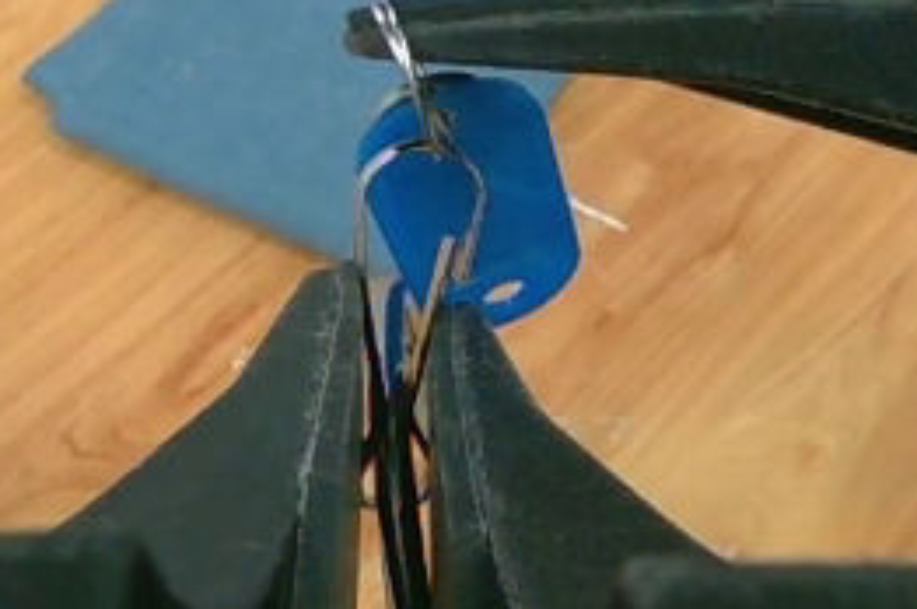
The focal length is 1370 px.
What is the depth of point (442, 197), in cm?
15.1
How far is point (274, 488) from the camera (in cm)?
8.7
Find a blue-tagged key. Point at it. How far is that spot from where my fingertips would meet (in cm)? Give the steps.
Where the fingertips would meet: at (396, 319), depth ≈ 14.9 cm
Blue-tagged key: at (425, 197), depth ≈ 15.1 cm
Forward = object depth - fingertip depth = 15.1 - 14.9 = 0.2 cm
Right of the fingertips ≈ 0.3 cm
Down from the fingertips ≈ -1.3 cm
Distance = sqrt(forward^2 + right^2 + down^2) = sqrt(0.2^2 + 0.3^2 + (-1.3)^2) = 1.3 cm
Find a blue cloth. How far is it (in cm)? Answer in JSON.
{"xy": [215, 82], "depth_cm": 59.5}
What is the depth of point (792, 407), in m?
0.514
